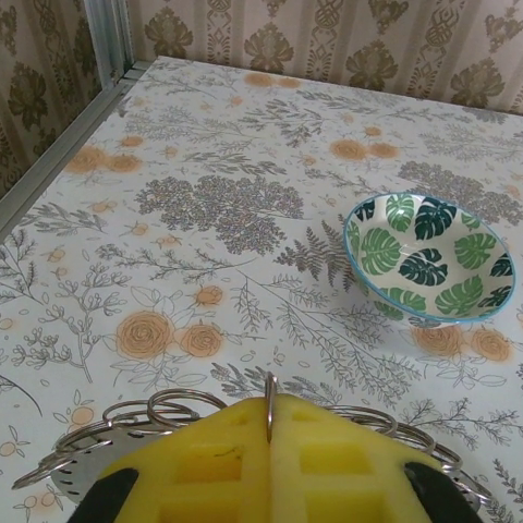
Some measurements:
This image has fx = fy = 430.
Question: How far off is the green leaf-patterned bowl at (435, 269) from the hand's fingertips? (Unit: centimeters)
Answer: 29.0

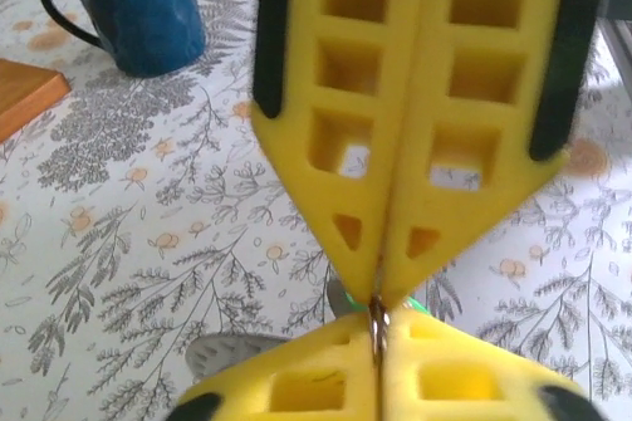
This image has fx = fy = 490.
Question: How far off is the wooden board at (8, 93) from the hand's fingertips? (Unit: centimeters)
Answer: 41.9

